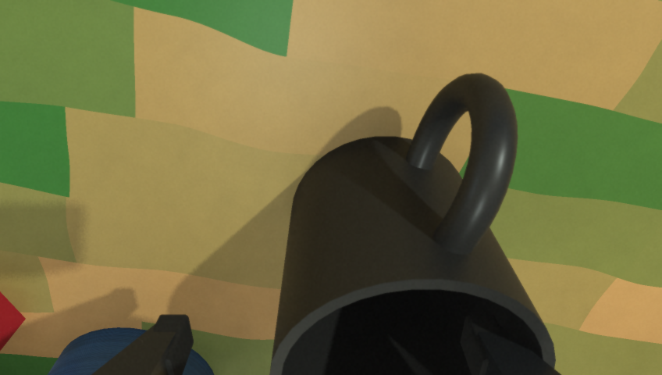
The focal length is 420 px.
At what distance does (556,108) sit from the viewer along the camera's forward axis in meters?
0.15

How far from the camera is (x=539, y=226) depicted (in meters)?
0.18

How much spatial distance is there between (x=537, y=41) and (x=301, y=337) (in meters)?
0.13

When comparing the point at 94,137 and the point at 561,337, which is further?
the point at 561,337

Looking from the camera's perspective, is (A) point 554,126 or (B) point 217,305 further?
(B) point 217,305

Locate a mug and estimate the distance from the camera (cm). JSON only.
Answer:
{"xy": [399, 244], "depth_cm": 10.2}

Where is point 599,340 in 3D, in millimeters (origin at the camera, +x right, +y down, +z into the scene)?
(140, 79, 217)

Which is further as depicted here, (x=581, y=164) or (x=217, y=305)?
(x=217, y=305)

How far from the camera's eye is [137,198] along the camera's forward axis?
0.562 ft

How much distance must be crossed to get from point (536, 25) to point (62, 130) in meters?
0.17

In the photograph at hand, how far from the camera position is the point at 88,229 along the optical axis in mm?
179

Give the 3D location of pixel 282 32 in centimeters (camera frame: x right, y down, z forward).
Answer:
(-1.6, -5.1, 13.9)

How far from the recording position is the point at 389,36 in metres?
0.14

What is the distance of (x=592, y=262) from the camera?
0.19 m

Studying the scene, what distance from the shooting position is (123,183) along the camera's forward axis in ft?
0.55

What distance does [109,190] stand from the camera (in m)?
0.17

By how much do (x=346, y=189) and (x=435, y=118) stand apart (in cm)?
3.5

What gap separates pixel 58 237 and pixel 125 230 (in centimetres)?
3.0
